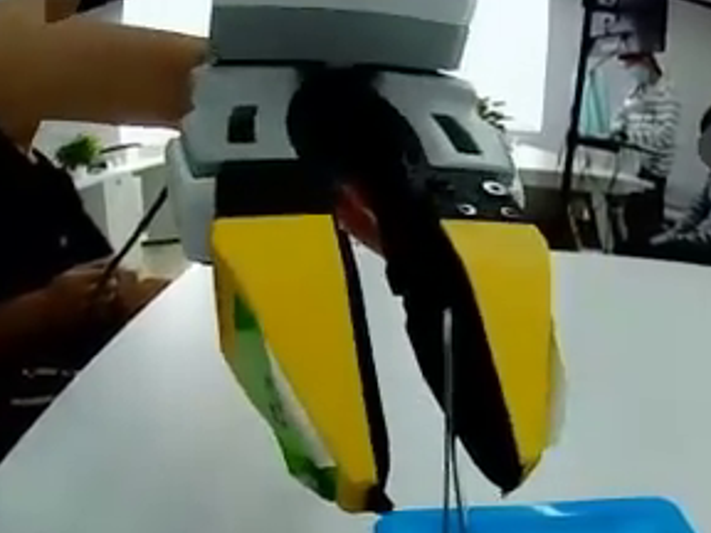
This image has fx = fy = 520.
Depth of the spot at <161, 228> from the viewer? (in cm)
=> About 427.4 centimetres.
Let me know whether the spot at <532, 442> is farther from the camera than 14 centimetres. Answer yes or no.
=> no
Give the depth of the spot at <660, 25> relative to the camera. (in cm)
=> Depth: 142.7 centimetres.
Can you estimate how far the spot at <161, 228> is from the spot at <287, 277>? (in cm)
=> Best guess: 452.0 centimetres.
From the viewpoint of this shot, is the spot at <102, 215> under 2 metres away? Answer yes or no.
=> no
